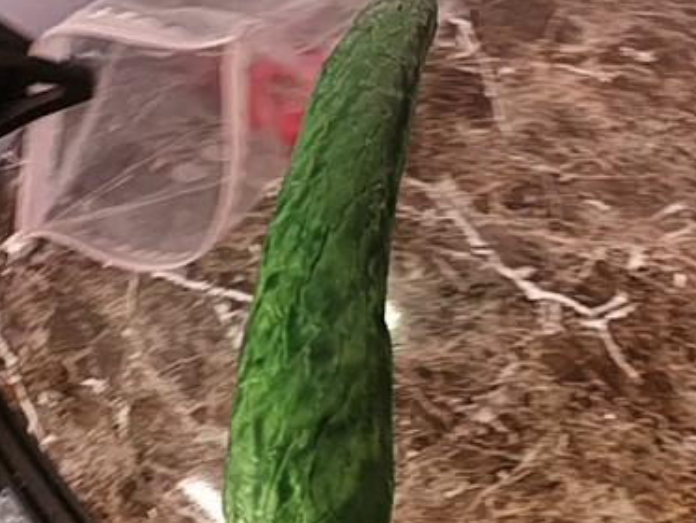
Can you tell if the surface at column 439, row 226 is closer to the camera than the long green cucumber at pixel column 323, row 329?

no

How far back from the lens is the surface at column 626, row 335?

about 365 mm

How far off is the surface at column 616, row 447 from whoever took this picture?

about 342 mm

